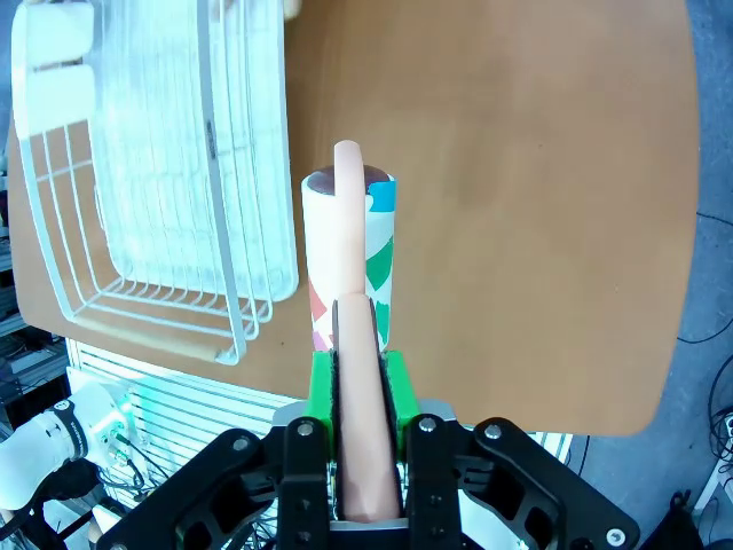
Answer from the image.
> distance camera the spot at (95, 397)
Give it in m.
The camera is 0.736m from the spot at (95, 397).
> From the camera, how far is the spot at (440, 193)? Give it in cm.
It's about 43.2cm away.
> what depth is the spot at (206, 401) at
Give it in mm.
It's roughly 681mm from the lens.
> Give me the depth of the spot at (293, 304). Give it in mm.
Approximately 503mm.
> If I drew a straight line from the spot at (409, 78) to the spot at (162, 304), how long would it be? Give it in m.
About 0.435m apart.
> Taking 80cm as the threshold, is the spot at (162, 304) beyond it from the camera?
no
